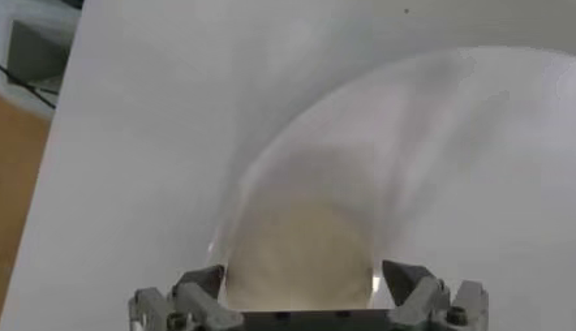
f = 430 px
When you look at this photo, can you tell me which of the two, point [25, 276] or point [508, 107], is positioned farther away from the camera that took it?
Answer:
point [25, 276]
Tell me the distance between the camera and point [110, 73]. Measure in metres.
Answer:
0.279
Does point [306, 12] fall at a range of less than 0.6 m from the camera? (yes/no)
Answer:
Yes
What's the distance to point [168, 193] from the camera position (metres)?
Answer:
0.269
Determine whether point [48, 216] or point [338, 325] is closer to the camera.
Answer:
point [338, 325]
